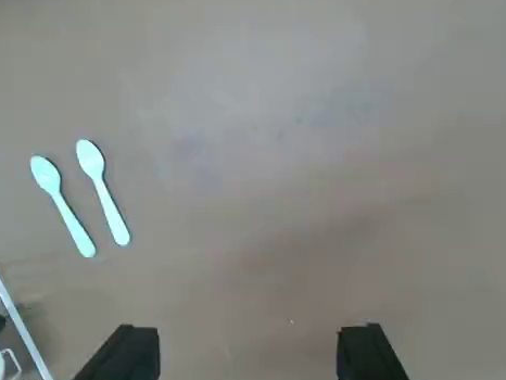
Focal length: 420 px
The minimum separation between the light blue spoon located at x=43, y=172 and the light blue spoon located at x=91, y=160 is 3.1 cm.
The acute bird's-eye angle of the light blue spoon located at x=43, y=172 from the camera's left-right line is 62 deg.
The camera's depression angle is 80 deg.
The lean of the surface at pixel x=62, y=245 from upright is 90 deg.
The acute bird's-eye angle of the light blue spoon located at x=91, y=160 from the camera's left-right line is 69 deg.
